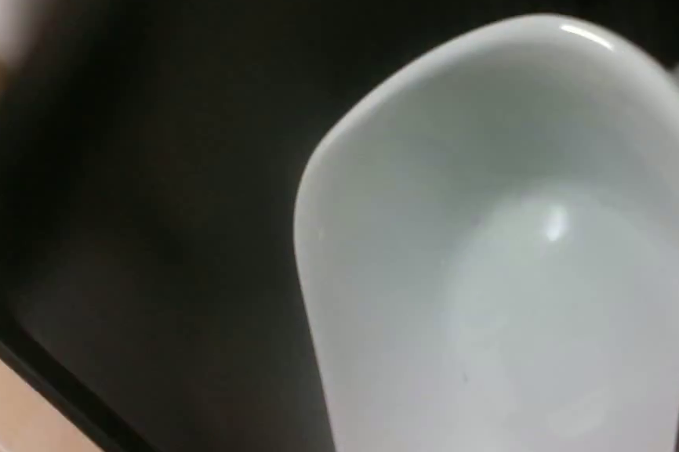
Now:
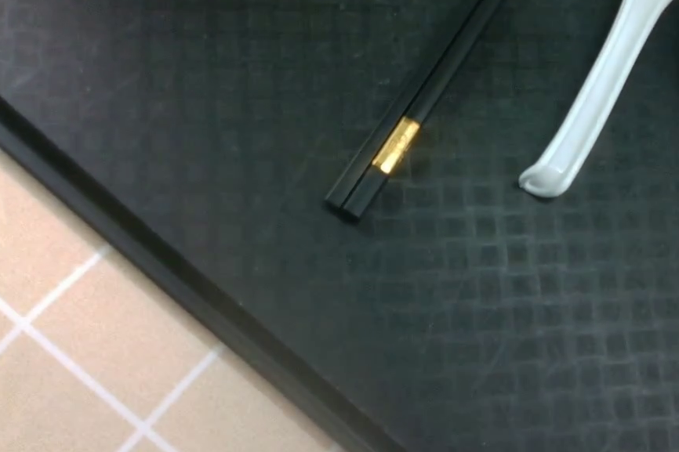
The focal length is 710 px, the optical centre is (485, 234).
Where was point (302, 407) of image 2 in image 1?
out of view
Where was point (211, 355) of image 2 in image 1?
out of view
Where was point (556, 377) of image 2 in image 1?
out of view
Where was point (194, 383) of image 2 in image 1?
out of view
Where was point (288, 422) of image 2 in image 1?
out of view
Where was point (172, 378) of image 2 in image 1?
out of view
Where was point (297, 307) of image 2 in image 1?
out of view
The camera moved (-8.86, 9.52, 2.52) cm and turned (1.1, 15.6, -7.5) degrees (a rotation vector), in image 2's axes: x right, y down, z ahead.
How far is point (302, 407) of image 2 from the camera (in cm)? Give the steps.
Match in image 1: out of view, so can't triangulate
Estimated depth ~ 21.9 cm
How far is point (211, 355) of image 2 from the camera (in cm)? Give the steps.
Match in image 1: out of view, so can't triangulate
Estimated depth ~ 22.0 cm
